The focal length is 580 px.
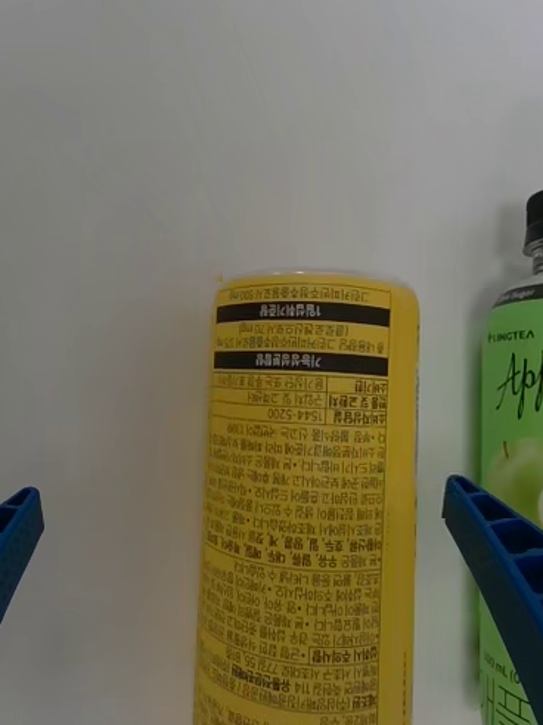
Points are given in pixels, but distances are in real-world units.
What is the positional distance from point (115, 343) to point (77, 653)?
0.325ft

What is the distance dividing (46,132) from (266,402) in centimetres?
11.9

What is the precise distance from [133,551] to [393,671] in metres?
0.087

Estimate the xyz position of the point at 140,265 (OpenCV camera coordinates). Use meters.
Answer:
(-0.045, -0.034, 0.196)

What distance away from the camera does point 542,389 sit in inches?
7.98

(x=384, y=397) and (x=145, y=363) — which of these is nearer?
(x=384, y=397)

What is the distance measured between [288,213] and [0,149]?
0.103 m

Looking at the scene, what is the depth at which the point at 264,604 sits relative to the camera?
14.9cm

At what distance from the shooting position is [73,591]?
18.4 centimetres

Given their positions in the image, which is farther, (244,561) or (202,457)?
(202,457)

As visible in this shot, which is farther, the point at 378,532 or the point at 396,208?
the point at 396,208

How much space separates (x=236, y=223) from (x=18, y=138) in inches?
3.12

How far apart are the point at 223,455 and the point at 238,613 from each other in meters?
0.040

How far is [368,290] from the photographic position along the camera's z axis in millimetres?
153

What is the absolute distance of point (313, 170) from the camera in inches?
8.81

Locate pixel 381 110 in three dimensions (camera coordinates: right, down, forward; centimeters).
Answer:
(4.6, -10.6, 23.8)

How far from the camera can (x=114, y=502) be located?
19.0 cm

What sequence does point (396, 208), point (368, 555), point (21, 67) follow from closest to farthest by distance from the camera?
point (368, 555)
point (21, 67)
point (396, 208)

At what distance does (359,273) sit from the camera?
0.224 m

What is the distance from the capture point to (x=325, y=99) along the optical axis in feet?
0.746

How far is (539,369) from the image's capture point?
0.204 meters

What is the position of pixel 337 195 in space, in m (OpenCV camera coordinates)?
(0.026, -0.066, 0.227)

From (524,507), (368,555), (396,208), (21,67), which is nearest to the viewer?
(368,555)
